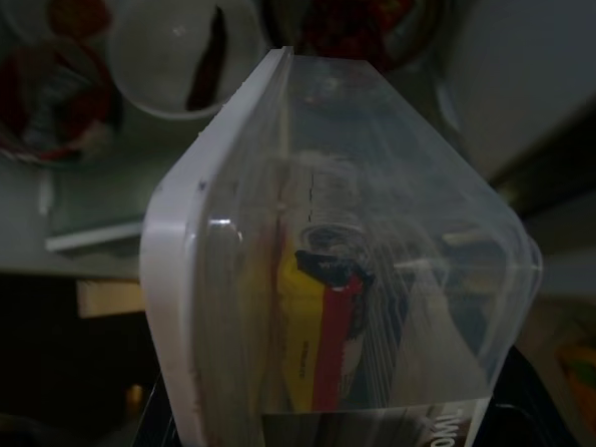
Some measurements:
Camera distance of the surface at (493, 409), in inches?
about 2.5 in
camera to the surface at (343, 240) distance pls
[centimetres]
about 6.6 cm
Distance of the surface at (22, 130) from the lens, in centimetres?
about 36.6 cm
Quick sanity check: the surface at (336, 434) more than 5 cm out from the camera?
yes
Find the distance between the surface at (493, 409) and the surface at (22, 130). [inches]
about 16.8 in
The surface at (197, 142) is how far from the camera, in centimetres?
about 7.4 cm
